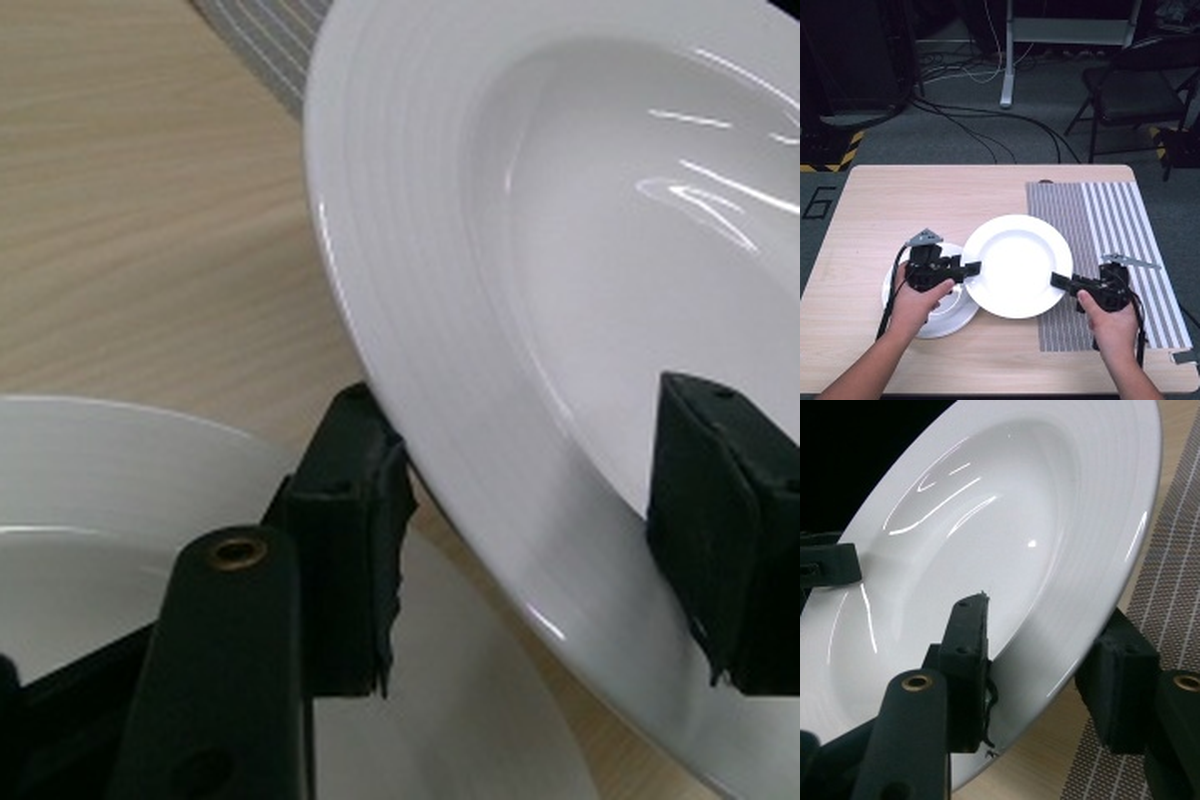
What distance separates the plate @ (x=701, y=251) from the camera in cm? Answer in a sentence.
As far as I can tell, the plate @ (x=701, y=251) is 18.4cm from the camera.
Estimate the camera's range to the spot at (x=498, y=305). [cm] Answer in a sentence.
Measured from the camera, the spot at (x=498, y=305) is 11.3cm away.
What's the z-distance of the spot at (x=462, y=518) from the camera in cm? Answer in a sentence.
The z-distance from the camera to the spot at (x=462, y=518) is 8.7cm.
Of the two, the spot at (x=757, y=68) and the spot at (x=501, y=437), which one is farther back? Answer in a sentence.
Of the two, the spot at (x=757, y=68) and the spot at (x=501, y=437), the farther is the spot at (x=757, y=68).
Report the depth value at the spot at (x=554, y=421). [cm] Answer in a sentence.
In camera coordinates, the spot at (x=554, y=421) has a depth of 9.8cm.
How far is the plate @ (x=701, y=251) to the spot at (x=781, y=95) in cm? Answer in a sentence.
In the real scene, the plate @ (x=701, y=251) and the spot at (x=781, y=95) are separated by 5.2cm, point to point.
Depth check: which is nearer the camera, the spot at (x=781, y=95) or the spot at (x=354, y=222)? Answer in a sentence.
The spot at (x=781, y=95) and the spot at (x=354, y=222) differ in depth, and the closer of them is the spot at (x=354, y=222).
